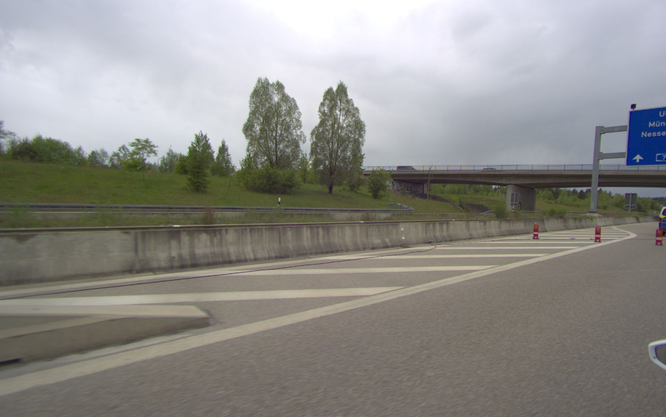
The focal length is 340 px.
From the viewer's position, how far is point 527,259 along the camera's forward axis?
34.0 feet

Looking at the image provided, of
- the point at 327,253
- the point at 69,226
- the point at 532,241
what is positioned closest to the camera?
the point at 69,226

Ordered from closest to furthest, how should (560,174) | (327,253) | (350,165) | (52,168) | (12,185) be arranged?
1. (327,253)
2. (12,185)
3. (52,168)
4. (350,165)
5. (560,174)

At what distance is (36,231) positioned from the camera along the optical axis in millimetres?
6108

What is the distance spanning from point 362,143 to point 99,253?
4134 cm

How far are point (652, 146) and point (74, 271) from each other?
138ft

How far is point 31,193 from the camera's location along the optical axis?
22566 mm

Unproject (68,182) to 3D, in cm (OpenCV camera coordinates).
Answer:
(-2080, -198, 2716)

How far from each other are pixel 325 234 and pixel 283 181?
29.5 metres

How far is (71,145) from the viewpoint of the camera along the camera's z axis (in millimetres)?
38216

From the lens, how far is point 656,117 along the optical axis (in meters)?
30.7

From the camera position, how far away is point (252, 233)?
8.88 metres

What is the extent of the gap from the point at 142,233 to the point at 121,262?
2.20ft

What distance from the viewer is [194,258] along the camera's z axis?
25.4 ft

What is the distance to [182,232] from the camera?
7742 mm

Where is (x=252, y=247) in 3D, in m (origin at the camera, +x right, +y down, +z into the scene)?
(-2.07, 0.95, 8.83)

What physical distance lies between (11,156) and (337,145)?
1302 inches

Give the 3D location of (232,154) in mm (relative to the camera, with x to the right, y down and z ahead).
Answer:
(-19405, -9924, 66344)

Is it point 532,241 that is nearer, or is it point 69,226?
point 69,226

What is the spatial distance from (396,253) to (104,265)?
767 centimetres

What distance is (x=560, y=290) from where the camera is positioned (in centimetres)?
651

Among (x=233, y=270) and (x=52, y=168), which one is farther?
(x=52, y=168)
